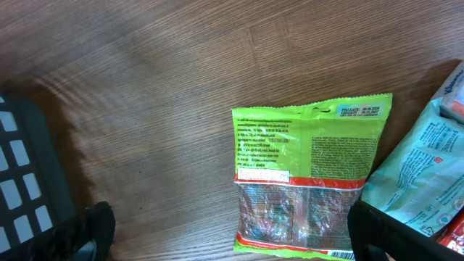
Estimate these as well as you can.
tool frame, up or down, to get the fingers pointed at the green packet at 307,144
Down.
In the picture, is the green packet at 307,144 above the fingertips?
Yes.
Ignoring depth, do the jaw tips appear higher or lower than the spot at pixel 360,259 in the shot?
Higher.
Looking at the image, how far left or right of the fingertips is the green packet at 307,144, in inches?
2.7 inches right.
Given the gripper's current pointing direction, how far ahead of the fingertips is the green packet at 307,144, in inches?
Approximately 4.8 inches.
